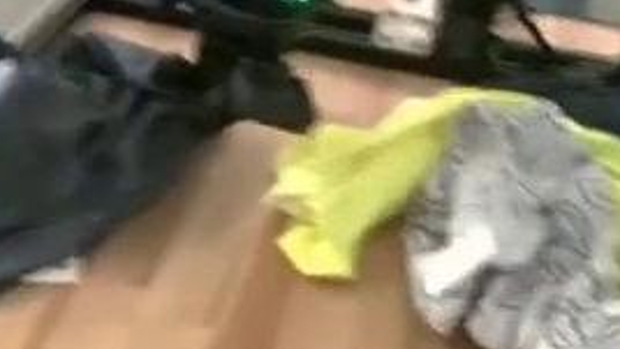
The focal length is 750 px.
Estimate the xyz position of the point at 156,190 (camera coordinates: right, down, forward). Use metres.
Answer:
(-0.111, 0.013, 0.555)

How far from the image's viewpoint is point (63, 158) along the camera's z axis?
1.698ft

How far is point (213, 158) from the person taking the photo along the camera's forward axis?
2.025 ft

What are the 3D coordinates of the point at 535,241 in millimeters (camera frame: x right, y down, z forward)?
(135, 40, 440)

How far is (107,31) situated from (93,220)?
0.291 metres

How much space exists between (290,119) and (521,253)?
17.1 cm

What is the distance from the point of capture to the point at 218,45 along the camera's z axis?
1.759ft

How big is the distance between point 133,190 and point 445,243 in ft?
0.727

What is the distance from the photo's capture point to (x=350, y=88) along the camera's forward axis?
71.7cm

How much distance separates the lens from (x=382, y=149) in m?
0.549

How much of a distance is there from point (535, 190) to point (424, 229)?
0.091 m

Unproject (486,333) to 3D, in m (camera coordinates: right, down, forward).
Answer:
(0.107, 0.096, 0.440)

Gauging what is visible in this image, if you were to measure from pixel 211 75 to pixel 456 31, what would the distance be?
263 millimetres

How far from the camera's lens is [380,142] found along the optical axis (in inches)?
21.69

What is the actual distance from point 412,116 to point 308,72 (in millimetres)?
187

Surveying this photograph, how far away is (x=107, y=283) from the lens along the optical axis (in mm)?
504

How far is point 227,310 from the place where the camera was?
0.493m

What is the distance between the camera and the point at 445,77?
0.742m
